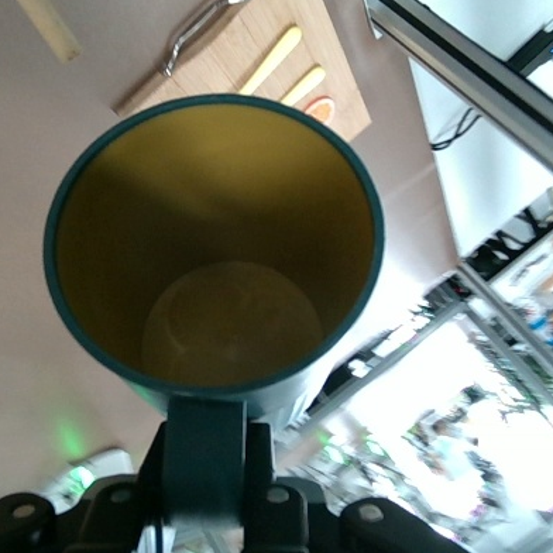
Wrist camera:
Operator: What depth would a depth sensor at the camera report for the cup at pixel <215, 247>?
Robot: Approximately 0.210 meters
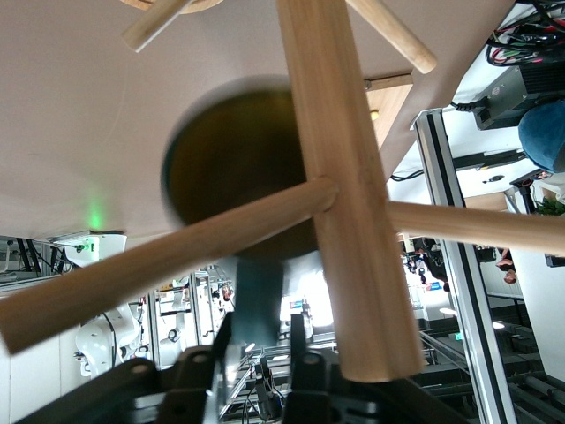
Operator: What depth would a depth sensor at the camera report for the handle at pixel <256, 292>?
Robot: Approximately 0.130 meters
